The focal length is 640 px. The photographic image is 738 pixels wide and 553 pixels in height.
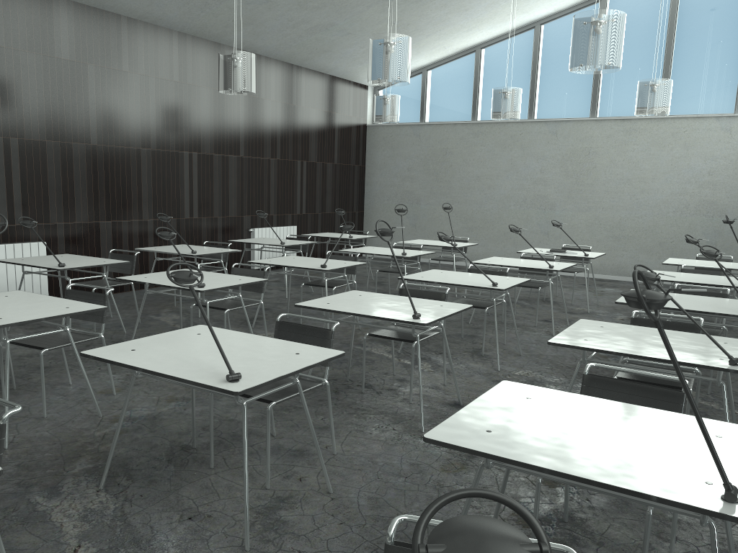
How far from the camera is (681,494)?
62.7 inches

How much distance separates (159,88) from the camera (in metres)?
8.00

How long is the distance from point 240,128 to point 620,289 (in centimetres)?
600

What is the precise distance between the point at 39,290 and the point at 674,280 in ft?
20.6

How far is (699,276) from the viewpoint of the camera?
5.83 m

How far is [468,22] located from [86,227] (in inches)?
257

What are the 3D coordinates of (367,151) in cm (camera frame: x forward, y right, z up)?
(1229, -3, 240)

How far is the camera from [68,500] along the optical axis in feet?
9.13

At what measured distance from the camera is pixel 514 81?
1097cm

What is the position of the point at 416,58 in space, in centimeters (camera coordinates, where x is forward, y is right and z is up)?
(1124, 84, 383)

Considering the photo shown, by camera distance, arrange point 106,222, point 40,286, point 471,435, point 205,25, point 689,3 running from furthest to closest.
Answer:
1. point 689,3
2. point 205,25
3. point 106,222
4. point 40,286
5. point 471,435

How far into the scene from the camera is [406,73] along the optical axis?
17.4 feet

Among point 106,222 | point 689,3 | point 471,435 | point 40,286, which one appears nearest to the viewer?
point 471,435

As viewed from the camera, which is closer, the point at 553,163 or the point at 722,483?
the point at 722,483

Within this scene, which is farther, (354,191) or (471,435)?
(354,191)

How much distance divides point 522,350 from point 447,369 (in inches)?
38.4

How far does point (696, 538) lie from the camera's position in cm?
263

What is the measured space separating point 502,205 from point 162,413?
8278 mm

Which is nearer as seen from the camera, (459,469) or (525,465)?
(525,465)

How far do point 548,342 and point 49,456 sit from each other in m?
2.55

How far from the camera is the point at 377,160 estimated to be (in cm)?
1220

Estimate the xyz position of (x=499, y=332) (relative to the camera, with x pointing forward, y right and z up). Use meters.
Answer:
(6.24, 1.27, -0.55)

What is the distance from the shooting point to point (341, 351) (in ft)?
9.30
